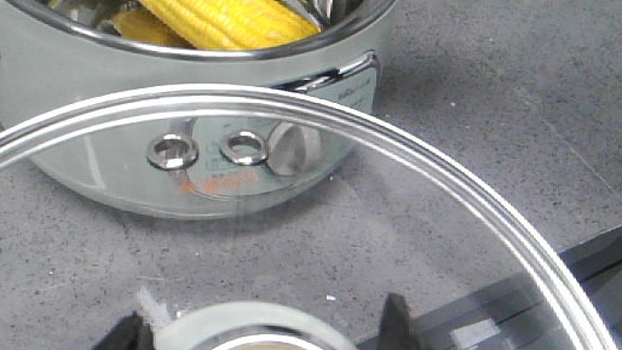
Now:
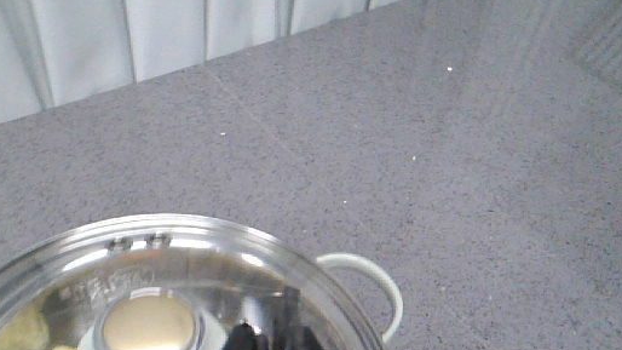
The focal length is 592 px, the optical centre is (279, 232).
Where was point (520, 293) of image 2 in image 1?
[531, 34]
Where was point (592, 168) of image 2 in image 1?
out of view
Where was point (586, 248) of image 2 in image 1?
[601, 15]
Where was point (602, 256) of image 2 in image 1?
[615, 22]
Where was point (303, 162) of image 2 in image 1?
out of view
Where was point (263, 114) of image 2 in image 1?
out of view
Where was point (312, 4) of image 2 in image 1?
out of view
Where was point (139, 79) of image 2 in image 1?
out of view
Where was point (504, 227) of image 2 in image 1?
out of view
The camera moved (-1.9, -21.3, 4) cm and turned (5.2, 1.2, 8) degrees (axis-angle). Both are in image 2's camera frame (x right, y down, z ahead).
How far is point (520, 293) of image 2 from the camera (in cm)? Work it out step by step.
Same point in image 1: (531, 34)
Lens distortion: small
Corrected for the turn = (531, 34) rotated by (-5.2, -1.2, -8) degrees = (485, 63)
Shift in y = 63 − 293 = -230 px
Pixels from centre = 63 − 232 = -169 px
Depth = (focal length × move down − pixels from centre × move ahead) / shift = (592 × (-21.3) − (-169) × 4) / (-230) = (-12609.6 − (-676)) / (-230) = -11933.6 / (-230) = 51.9 cm
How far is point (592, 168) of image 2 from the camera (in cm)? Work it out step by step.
Same point in image 1: out of view, so can't triangulate
Estimated depth ≈ 64.8 cm
